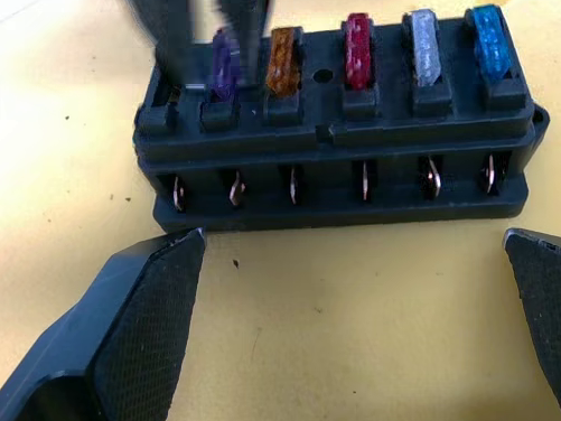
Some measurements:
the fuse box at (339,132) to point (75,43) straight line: 14 cm
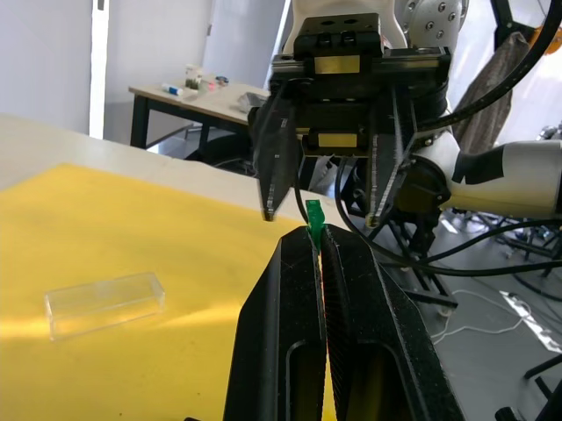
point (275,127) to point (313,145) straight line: 4 cm
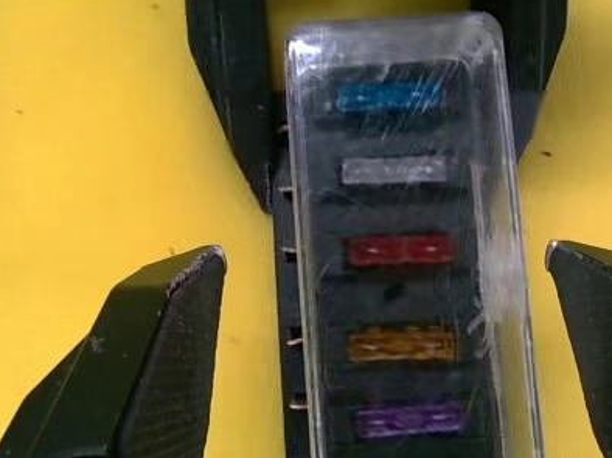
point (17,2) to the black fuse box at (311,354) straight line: 11 cm
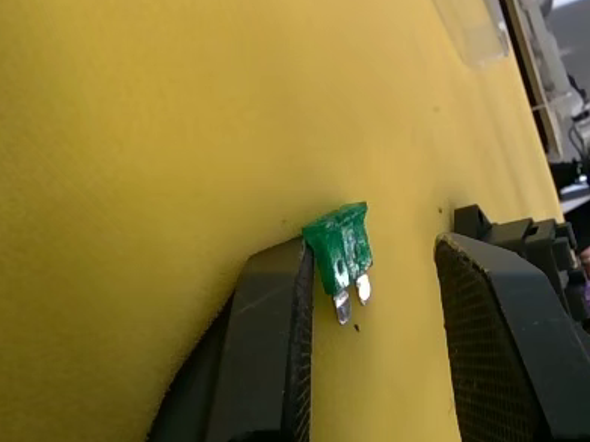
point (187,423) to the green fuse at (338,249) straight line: 5 cm
